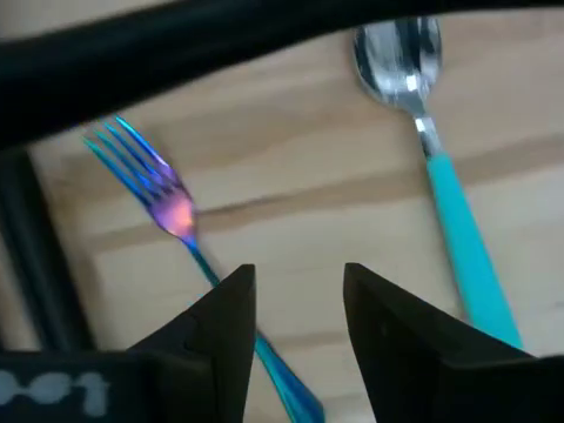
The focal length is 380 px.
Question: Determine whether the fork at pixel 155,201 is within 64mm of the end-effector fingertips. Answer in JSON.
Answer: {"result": false}

